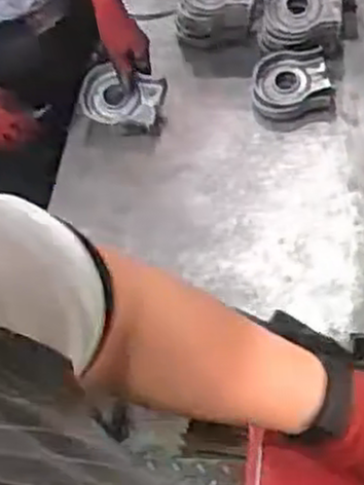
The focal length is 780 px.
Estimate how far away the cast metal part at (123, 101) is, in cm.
124.4
